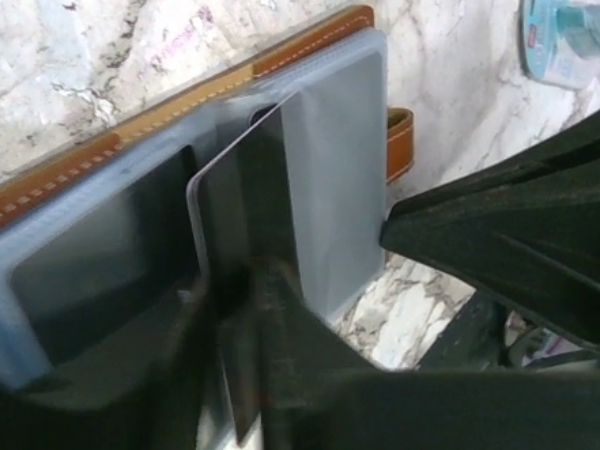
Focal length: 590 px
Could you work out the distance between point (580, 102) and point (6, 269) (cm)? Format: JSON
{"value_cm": 42.8}
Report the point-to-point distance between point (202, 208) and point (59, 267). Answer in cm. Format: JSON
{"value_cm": 3.3}
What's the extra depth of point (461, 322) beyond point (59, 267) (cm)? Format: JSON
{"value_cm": 22.9}
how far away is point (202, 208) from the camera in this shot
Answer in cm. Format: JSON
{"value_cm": 13.1}
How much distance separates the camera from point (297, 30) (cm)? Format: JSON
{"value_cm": 17.0}
